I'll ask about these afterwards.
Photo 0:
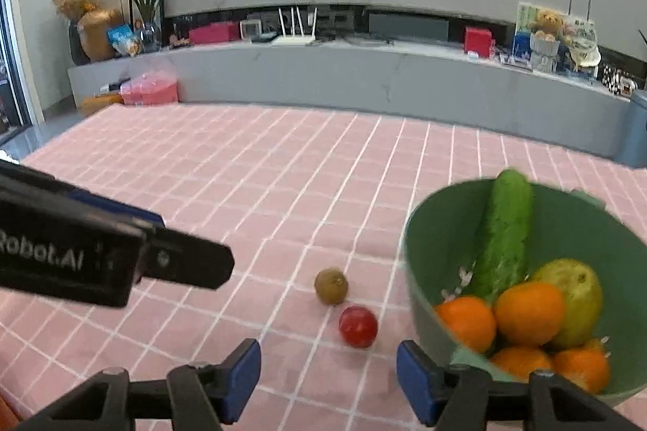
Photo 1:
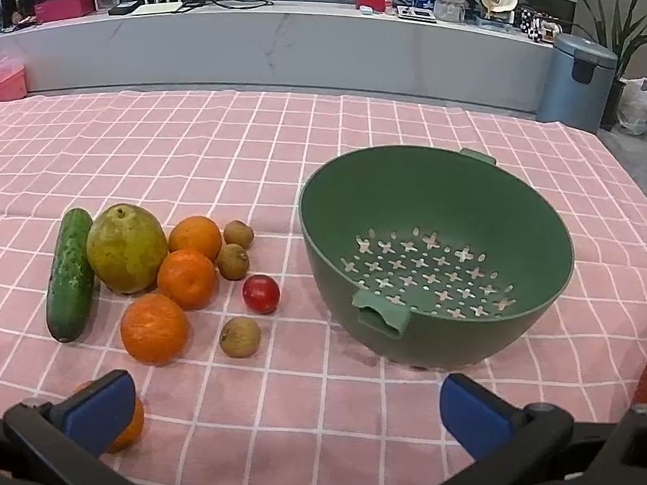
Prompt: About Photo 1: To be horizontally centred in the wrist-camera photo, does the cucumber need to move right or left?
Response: right

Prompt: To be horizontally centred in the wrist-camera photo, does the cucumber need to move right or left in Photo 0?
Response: left

